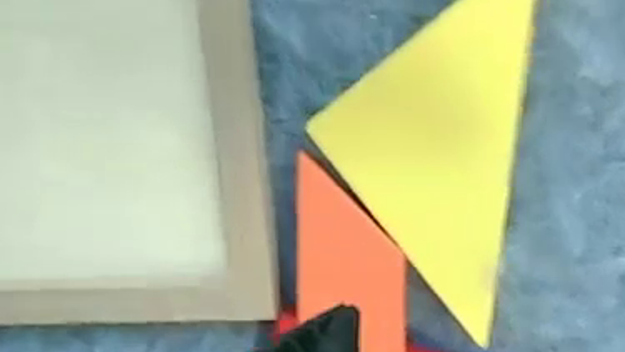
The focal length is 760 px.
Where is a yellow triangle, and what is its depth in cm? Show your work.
Pixel: (422, 135)
Endpoints: (315, 115), (513, 143)
Size in the image = √((513 - 315)² + (143 - 115)²) = 200 px
Physical size ≈ 5.1 cm
Depth = focal length · physical size / size in the image = 760 · 5.1 / 200 = 19.4 cm
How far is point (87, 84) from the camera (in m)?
0.201
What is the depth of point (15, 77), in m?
0.203
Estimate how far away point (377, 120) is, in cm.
19.2
